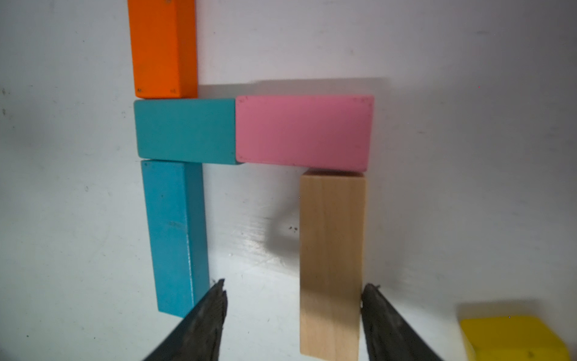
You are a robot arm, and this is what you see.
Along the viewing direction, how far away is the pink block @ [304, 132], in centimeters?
8.8 cm.
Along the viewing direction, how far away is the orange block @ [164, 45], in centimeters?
9.7 cm.
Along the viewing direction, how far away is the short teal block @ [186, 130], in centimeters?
10.1 cm.
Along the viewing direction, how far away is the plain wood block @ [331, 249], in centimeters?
9.1 cm.
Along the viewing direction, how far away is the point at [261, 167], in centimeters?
11.2 cm.
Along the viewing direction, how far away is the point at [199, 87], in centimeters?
11.0 cm.
